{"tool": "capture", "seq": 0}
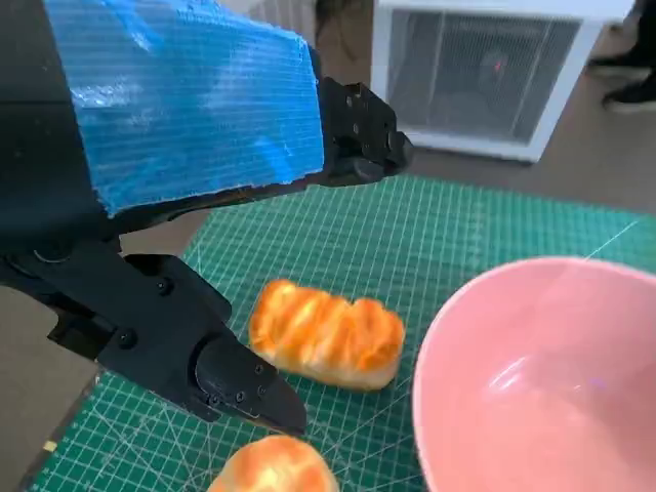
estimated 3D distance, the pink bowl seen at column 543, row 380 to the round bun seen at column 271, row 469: 189mm.
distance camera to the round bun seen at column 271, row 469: 216mm.
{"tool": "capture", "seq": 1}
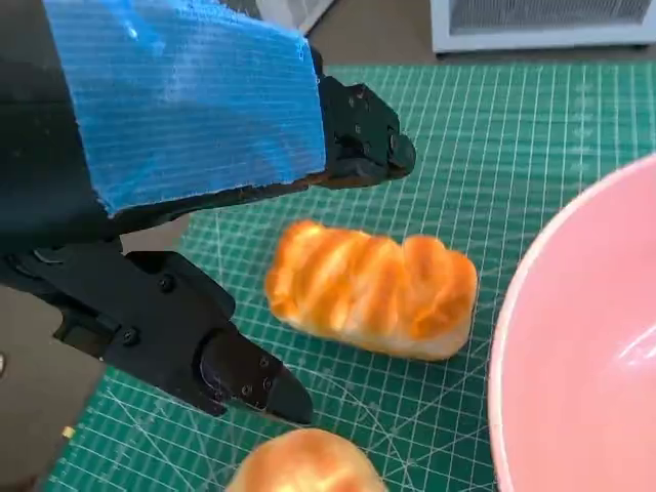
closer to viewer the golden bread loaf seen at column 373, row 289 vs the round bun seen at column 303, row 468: The round bun.
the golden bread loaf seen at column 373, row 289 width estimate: 57mm.
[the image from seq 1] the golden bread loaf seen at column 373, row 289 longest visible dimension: 107mm.
